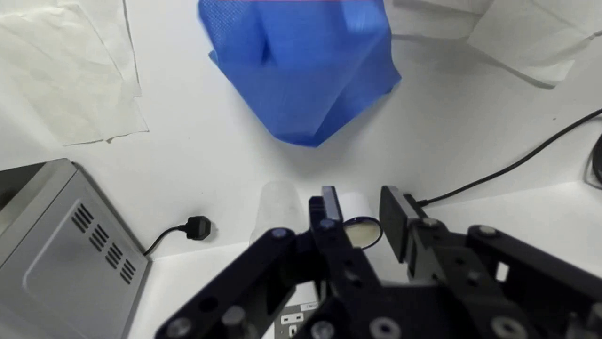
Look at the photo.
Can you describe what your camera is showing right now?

I'm looking at a white surface with a crumpled blue item near the top and pale, paper-like sheets in the upper corners. My black gripper fingers reach in from the bottom, close to a white cup with a dark rim. There's also a grey vented appliance at the lower left, along with some black cables and a socket panel.

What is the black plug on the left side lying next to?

It's lying next to the grey appliance with vents, just to its right.

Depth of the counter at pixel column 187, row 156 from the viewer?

Approximately 56.4 centimeters.

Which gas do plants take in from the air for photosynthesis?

Carbon dioxide

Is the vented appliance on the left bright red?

No, the vented appliance on the left is grey.

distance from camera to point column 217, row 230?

It's 68.0 centimeters away.

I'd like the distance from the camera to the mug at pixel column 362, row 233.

About 61.5 centimeters.

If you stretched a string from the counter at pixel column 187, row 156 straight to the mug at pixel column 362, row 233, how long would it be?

Just about 35.2 centimeters.

